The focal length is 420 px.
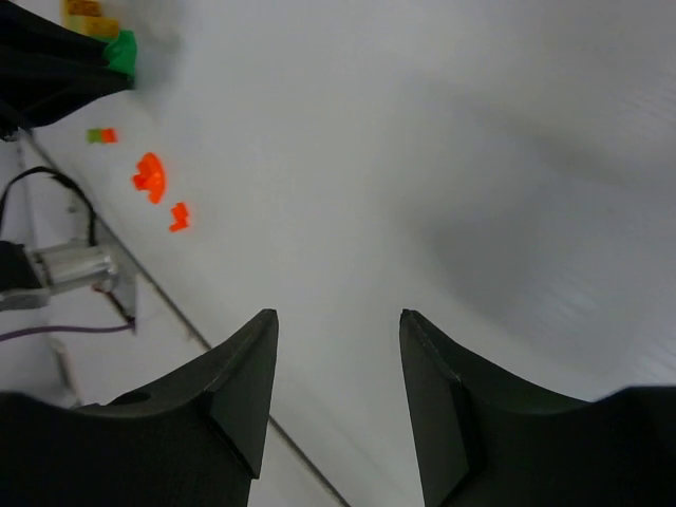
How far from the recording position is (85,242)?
585 millimetres

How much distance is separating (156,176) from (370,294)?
0.282 meters

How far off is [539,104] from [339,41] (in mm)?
125

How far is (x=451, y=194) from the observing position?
23.0 cm

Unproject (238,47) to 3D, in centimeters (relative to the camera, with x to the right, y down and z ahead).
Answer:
(-8.0, -15.7, 30.7)

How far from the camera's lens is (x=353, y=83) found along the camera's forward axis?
25.1cm

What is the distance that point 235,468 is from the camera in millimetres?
90

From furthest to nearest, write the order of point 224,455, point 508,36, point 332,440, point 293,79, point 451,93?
point 332,440
point 293,79
point 451,93
point 508,36
point 224,455

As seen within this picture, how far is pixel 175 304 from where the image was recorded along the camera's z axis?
50.6cm

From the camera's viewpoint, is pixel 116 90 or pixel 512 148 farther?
pixel 116 90

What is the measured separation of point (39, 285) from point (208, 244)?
0.268m

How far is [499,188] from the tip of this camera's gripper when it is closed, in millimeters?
118

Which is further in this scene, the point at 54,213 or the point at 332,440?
the point at 54,213

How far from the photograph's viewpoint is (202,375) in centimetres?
8.7

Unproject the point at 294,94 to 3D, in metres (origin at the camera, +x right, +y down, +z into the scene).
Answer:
(-0.035, -0.113, 0.285)

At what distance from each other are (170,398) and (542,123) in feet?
0.626

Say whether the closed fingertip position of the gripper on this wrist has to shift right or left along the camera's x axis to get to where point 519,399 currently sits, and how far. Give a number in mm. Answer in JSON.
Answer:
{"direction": "right", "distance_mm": 32}

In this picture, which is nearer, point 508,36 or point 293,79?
point 508,36

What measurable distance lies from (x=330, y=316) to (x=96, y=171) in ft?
1.392

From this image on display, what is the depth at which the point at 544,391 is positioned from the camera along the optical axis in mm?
78

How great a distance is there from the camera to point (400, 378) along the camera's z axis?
0.294 m

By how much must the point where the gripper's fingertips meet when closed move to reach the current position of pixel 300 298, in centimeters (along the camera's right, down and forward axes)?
(-3.4, 1.1, 19.4)

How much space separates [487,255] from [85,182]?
1.939 ft

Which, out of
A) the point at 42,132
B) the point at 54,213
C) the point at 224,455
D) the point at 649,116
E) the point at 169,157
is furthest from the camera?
the point at 54,213

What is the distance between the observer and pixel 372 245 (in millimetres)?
277

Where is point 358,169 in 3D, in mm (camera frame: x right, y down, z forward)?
(8, -57, 267)

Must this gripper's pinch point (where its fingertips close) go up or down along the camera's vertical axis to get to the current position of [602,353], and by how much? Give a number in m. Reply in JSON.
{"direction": "down", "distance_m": 0.025}
